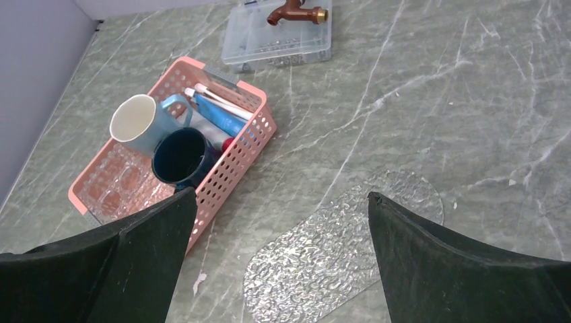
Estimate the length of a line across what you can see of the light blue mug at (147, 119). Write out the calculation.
Real size ≈ 10.8 cm
Edges: (121, 143), (178, 94)
Apparent size = √((178 − 121)² + (143 − 94)²) = 75 px
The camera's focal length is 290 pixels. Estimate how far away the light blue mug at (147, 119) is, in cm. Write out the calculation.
Depth = focal length × real size / apparent size = 290 × 10.8 / 75 = 41.8 cm
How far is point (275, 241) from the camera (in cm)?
41.9
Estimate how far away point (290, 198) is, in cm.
43.9
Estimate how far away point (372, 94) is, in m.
0.47
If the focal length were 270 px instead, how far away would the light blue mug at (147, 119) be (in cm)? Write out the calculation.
Depth = focal length × real size / apparent size = 270 × 10.8 / 75 = 38.9 cm
